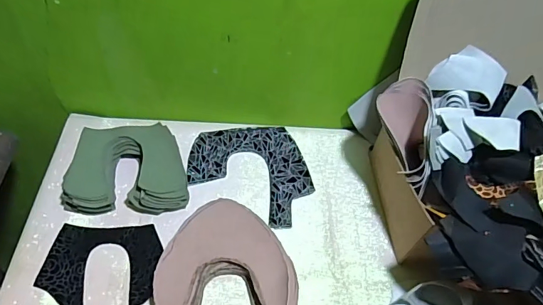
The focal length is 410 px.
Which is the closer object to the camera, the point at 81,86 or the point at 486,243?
the point at 486,243

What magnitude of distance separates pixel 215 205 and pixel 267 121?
0.634ft

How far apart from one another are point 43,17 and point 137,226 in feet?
1.025

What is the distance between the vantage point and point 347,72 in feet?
2.066

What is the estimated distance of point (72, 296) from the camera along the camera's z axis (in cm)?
50.6

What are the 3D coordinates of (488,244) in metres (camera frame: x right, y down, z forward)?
(0.237, 0.102, 0.459)

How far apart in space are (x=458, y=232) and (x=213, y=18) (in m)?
0.401

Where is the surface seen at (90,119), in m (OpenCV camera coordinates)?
(-0.299, -0.054, 0.674)

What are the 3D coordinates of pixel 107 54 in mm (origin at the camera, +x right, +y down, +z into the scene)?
(-243, -145, 607)

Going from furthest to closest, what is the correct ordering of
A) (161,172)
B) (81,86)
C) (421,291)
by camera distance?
(81,86)
(161,172)
(421,291)

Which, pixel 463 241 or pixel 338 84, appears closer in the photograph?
pixel 463 241

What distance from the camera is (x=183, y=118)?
27.24 inches

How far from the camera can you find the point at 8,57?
60.1cm

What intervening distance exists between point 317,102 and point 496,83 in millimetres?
253

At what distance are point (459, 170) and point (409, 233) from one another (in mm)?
106

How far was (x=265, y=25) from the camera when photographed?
22.24 inches

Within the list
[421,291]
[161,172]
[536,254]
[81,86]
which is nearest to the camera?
[536,254]

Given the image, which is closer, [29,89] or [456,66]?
[456,66]

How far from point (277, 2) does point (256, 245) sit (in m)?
0.316

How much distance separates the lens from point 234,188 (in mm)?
627

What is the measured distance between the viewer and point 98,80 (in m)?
0.643

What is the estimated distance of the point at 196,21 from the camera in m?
0.557

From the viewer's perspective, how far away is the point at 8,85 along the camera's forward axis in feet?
2.093
